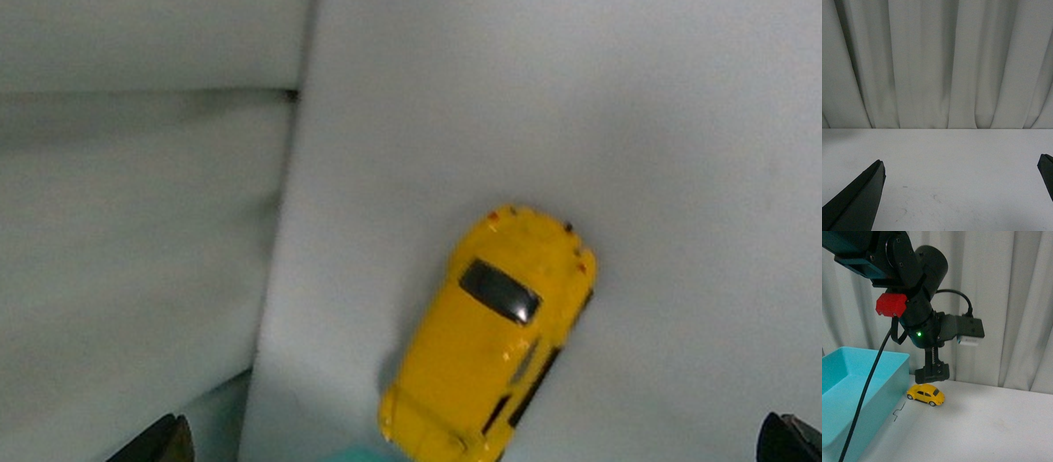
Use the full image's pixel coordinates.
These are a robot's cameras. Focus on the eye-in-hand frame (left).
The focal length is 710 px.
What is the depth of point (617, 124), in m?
0.217
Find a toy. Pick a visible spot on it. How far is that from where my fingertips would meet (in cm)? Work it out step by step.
Where the fingertips would meet: pixel (462, 419), depth ≈ 10.2 cm
Toy: pixel (491, 345), depth ≈ 21.4 cm
Ahead = object depth - fingertip depth = 21.4 - 10.2 = 11.2 cm
Right of the fingertips ≈ 1.8 cm
Down from the fingertips ≈ 0.1 cm
Distance = √(ahead² + right² + down²) = √(11.2² + 1.8² + 0.1²) = 11.3 cm
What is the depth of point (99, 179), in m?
0.206
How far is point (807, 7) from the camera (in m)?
0.188
